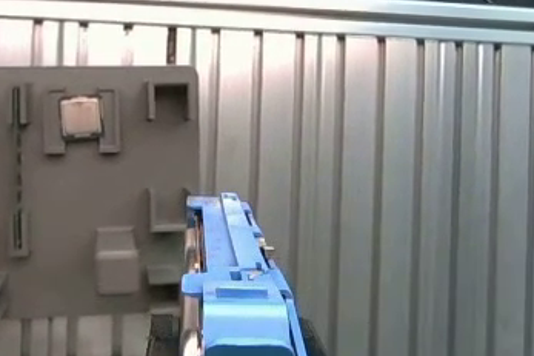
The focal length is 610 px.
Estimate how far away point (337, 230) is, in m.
0.569
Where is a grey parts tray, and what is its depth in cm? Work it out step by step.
Pixel: (79, 156)
Edge pixels: (79, 68), (81, 315)
Size in pixels = √((81 - 79)² + (315 - 68)²) = 247 px
True size ≈ 21.6 cm
Distance from the camera = focal length · true size / size in pixels = 610 · 21.6 / 247 = 53.3 cm
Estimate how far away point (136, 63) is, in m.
0.551
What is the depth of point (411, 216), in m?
0.578
